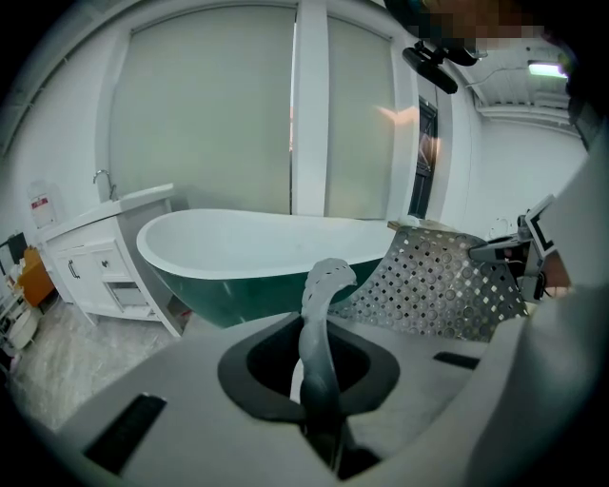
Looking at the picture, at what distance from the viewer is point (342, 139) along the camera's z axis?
1014 mm

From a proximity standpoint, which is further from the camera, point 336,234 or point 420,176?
point 420,176

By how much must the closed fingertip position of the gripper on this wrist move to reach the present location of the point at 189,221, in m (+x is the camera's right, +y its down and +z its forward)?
(-0.617, -0.175, 0.536)

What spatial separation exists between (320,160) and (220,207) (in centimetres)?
81.7

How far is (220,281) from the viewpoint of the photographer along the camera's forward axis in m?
0.292

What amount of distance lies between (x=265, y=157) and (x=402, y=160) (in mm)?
1244

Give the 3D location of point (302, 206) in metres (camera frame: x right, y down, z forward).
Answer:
(-0.017, -0.267, 1.019)

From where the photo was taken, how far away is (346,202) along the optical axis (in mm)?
1268

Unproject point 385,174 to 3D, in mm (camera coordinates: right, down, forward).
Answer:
(810, -693, 1247)

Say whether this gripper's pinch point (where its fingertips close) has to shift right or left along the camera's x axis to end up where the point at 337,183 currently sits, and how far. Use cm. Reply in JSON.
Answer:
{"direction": "right", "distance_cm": 27.4}

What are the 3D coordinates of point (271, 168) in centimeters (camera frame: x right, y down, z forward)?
(-24.5, -56.2, 99.4)

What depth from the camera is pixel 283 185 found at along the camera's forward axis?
106.7 cm

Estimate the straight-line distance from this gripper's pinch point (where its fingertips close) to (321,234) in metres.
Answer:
0.932

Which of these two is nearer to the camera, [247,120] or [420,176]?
[247,120]

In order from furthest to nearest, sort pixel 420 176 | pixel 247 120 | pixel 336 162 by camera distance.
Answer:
1. pixel 420 176
2. pixel 336 162
3. pixel 247 120

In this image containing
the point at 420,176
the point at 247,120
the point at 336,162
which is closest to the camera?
the point at 247,120

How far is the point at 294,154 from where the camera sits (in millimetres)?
910

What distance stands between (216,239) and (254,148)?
691 millimetres

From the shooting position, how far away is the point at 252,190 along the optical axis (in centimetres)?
102.3

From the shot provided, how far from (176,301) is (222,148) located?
1080 mm

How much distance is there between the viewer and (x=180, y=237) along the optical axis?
0.547 metres

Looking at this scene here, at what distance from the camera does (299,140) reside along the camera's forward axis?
0.821m

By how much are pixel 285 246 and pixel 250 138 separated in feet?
2.694

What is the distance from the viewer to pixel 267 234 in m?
0.925

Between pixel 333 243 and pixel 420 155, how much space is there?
1.747 m
